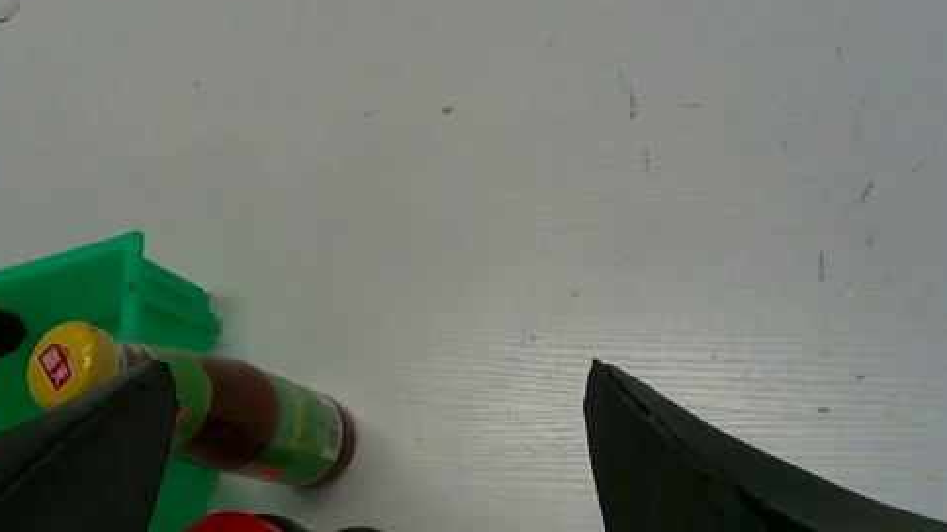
The Euclidean distance from the gripper fingertips to the green tray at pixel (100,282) is 36.6cm.
